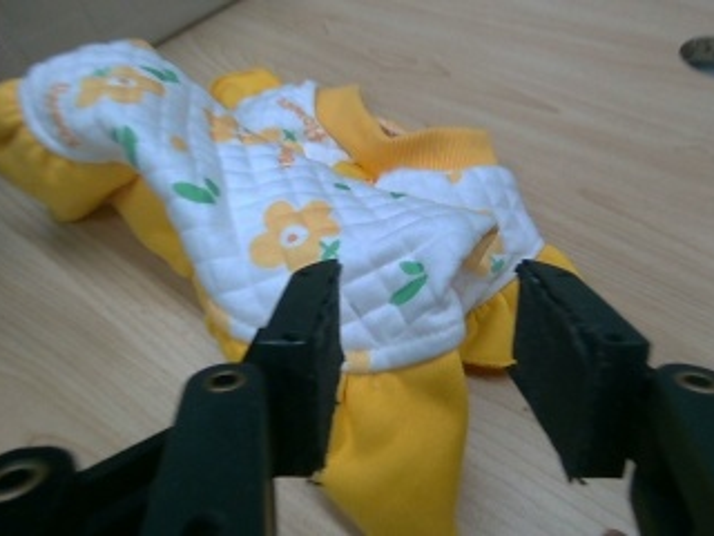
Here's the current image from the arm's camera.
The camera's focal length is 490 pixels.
The nearer to the camera, of the surface at (509, 97) and the surface at (277, 293), is the surface at (277, 293).
The depth gap between the surface at (329, 244) and the farther surface at (159, 161) is 1.0 inches.
The surface at (373, 90) lies at roughly 11.5 inches from the camera.
The distance separating the surface at (277, 293) and the surface at (159, 161) is roughly 2.7 inches.
